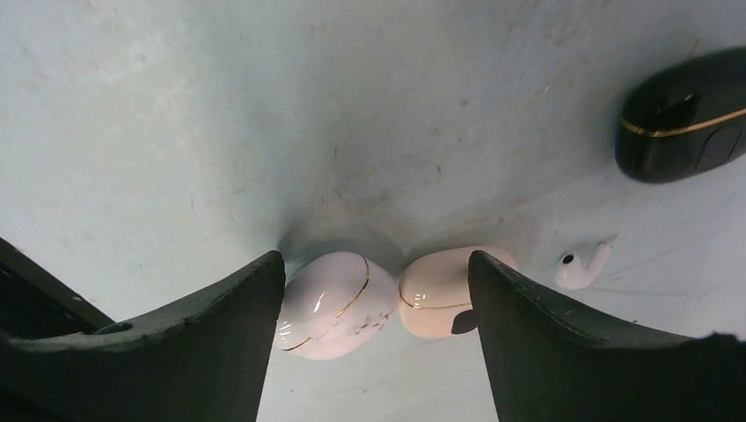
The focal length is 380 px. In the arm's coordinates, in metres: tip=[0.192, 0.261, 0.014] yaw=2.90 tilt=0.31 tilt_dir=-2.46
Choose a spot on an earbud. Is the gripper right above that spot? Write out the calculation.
Earbud: pixel (576, 274)
Going straight down, the gripper lands at: (370, 241)
Offset right in the image ~ 0.100 m
Offset up in the image ~ -0.032 m
Image right, in the arm's axes = (cos(yaw), sin(yaw)) = (cos(2.90), sin(2.90)) = (-0.971, 0.239)
Image up, in the arm's axes = (-sin(yaw), cos(yaw)) = (-0.239, -0.971)
Move = offset right * image right + offset up * image up = 0.100 * (-0.971, 0.239) + (-0.032) * (-0.239, -0.971) = (-0.089, 0.055) m
Target = tip + move = (0.192, 0.261) + (-0.089, 0.055) = (0.103, 0.316) m
Distance to move = sqrt((-0.089)**2 + 0.055**2) = 0.105 m
Lined up (within 0.02 m)? 0.105 >= 0.02, so no
